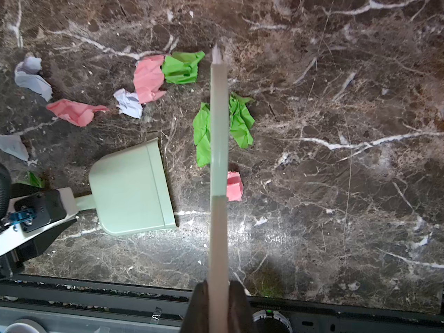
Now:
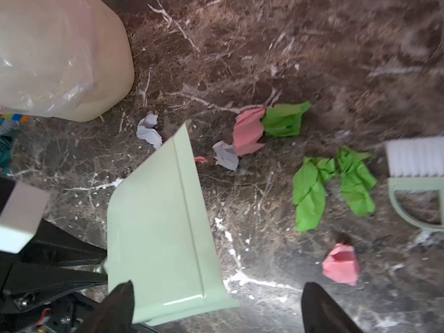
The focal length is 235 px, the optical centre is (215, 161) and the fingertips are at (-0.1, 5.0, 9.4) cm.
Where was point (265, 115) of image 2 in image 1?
[164, 63]
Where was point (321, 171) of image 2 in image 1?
[214, 114]
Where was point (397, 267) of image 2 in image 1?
[267, 182]
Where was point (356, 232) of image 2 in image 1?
[241, 161]
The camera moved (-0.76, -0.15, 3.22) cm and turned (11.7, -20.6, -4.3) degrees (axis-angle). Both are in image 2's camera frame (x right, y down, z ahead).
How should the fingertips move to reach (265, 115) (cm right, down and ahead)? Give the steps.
Match in image 1: (164, 63)
Lens distortion: small
Without the rotation = (164, 63) rotated by (-11.7, 20.6, 4.3) degrees = (255, 116)
Disparity in x = 255 - 265 = -10 px
Pixels from centre = 255 - 215 = 40 px
Depth = (focal length * move right - pixels from centre * move ahead) / disparity = (235 * (-0.76) - 40 * 3.22) / (-10) = (-178.6 - 128.8) / (-10) = -307.4 / (-10) = 30.7 cm
Right of the camera ≈ 6.6 cm
Down from the camera ≈ -5.6 cm
Offset = (right, down, depth) - fingertips = (6.6, -5.6, 30.7) - (-0.1, 5.0, 9.4) = (6.7, -10.6, 21.3) cm
Between the fingers? no
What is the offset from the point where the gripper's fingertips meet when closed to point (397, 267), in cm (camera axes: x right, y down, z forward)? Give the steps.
Match in image 1: (267, 182)
Lens distortion: small
Without the rotation = (267, 182) rotated by (-11.7, 20.6, 4.3) degrees = (369, 249)
Disparity in x = 369 - 397 = -28 px
Pixels from centre = 369 - 215 = 154 px
Depth = (focal length * move right - pixels from centre * move ahead) / disparity = (235 * (-0.76) - 154 * 3.22) / (-28) = (-178.6 - 495.88) / (-28) = -674.48 / (-28) = 24.1 cm
Right of the camera ≈ 18.7 cm
Down from the camera ≈ 10.1 cm
Offset = (right, down, depth) - fingertips = (18.7, 10.1, 24.1) - (-0.1, 5.0, 9.4) = (18.8, 5.1, 14.7) cm
Between the fingers? no
